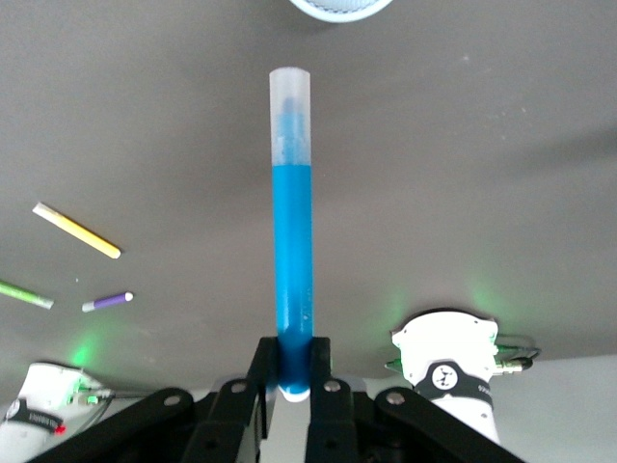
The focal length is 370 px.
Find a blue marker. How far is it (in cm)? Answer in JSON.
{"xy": [290, 82], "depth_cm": 13.0}
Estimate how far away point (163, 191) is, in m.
0.495
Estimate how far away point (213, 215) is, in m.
0.522
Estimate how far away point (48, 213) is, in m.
0.540
